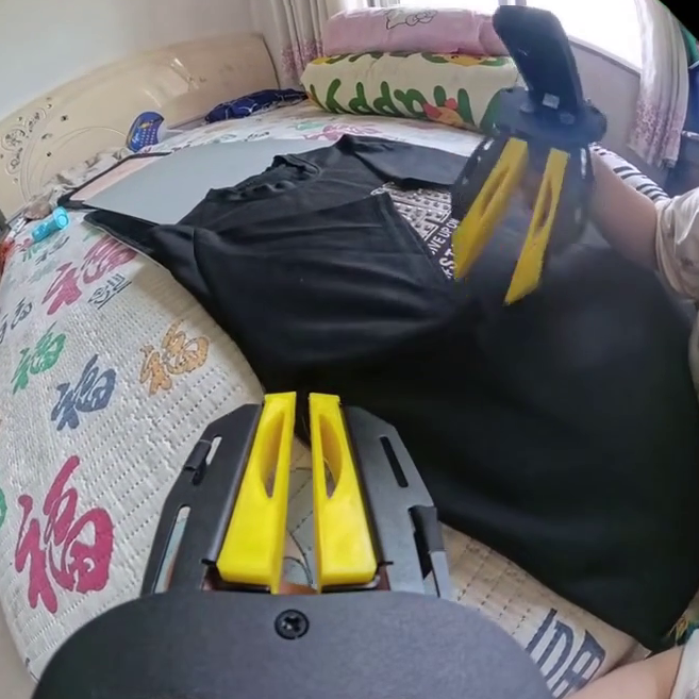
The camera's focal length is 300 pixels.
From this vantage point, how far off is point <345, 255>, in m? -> about 0.347 m
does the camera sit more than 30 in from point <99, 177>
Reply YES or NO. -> YES
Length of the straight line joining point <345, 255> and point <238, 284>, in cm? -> about 12.7 cm
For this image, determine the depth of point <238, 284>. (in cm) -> about 32.2 cm
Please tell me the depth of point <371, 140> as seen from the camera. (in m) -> about 0.689 m
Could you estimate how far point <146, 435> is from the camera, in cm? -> about 22.6 cm
